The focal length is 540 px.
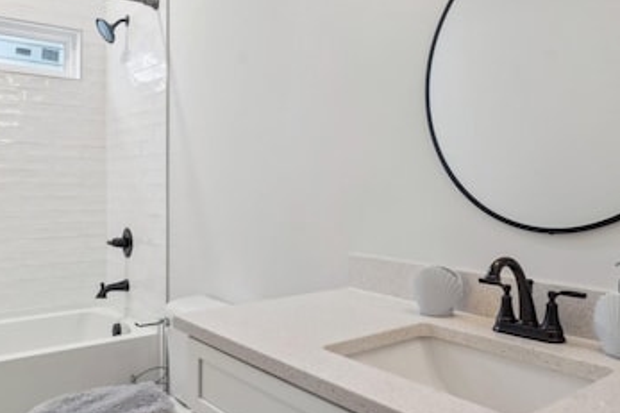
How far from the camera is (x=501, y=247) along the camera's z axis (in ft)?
4.10

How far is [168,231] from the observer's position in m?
2.77

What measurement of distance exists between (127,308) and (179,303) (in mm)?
1019

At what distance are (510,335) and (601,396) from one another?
1.08 feet

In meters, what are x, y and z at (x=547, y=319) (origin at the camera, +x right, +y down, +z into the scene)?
(0.49, 0.23, 1.08)

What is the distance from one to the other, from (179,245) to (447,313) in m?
1.69

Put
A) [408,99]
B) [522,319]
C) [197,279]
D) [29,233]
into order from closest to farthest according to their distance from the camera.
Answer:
[522,319], [408,99], [197,279], [29,233]

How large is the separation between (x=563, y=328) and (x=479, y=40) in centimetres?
70

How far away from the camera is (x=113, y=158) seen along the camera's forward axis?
11.2 feet

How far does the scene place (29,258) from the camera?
328 cm

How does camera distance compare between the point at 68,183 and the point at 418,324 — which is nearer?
the point at 418,324

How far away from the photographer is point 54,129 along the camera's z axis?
3.33m

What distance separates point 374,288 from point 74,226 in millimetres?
2465

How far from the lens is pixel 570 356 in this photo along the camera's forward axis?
3.23 feet

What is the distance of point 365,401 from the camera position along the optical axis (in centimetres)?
81

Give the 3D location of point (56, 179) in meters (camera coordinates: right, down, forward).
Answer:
(-1.51, -0.17, 3.34)

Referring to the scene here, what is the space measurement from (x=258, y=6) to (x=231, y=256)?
3.33ft

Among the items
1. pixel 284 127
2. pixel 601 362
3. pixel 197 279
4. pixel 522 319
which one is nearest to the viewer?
pixel 601 362

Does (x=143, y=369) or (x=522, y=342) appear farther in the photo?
(x=143, y=369)

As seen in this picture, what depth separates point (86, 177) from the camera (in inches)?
136

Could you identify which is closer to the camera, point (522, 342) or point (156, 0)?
point (522, 342)

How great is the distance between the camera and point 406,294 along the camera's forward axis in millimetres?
1475

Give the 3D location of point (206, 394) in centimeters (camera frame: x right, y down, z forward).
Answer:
(-23, 43, 128)
